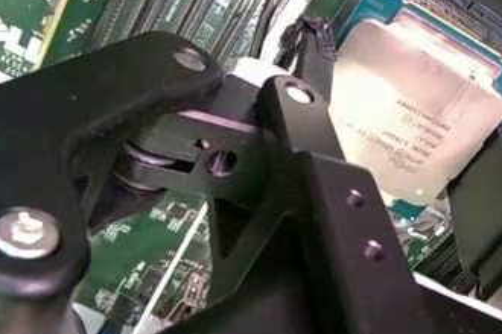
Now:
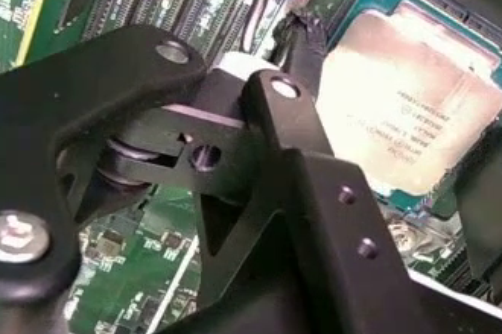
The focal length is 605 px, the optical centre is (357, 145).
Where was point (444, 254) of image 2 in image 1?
[438, 232]
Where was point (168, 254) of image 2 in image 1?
[172, 224]
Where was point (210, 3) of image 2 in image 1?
out of view
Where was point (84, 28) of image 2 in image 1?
out of view
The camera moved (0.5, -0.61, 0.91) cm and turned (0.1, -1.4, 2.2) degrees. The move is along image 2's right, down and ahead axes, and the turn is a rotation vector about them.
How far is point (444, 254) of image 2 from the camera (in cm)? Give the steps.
Same point in image 1: (438, 232)
Lens distortion: small
With the camera's turn undone = (438, 232) rotated by (-0.1, 1.4, -2.2) degrees = (456, 230)
Disparity in y = 230 - 254 = -24 px
Pixels from centre = 230 - 145 = 85 px
Depth = (focal length × move down - pixels from centre × move ahead) / disparity = (605 × (-0.61) - 85 × 0.91) / (-24) = (-369.05 - 77.35) / (-24) = -446.4 / (-24) = 18.6 cm
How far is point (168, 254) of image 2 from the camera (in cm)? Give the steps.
Same point in image 1: (172, 224)
Lens distortion: small
With the camera's turn undone = (172, 224) rotated by (-0.1, 1.4, -2.2) degrees = (191, 231)
Disparity in x = 191 - 168 = 23 px
Pixels from centre = 191 - 357 = -166 px
Depth = (focal length × move right - pixels from centre × move ahead) / disparity = (605 × 0.5 - (-166) × 0.91) / 23 = (302.5 - (-151.06)) / 23 = 453.56 / 23 = 19.7 cm
